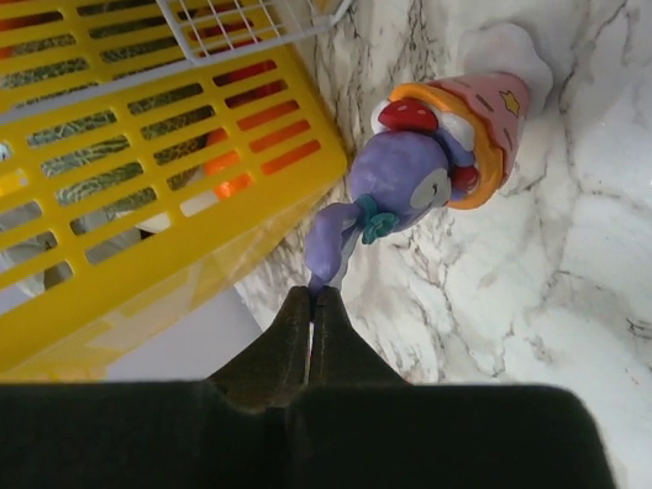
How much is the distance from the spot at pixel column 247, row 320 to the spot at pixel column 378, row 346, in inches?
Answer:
Roughly 19.8in in a straight line.
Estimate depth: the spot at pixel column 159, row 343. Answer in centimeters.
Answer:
I'd estimate 83.9cm.
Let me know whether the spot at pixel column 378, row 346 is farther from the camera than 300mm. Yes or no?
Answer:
yes
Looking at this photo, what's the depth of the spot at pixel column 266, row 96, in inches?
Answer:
Approximately 11.3in.
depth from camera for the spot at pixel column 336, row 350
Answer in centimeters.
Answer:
Its depth is about 9.6cm.
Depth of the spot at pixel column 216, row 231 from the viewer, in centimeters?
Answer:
Somewhere near 25.4cm.
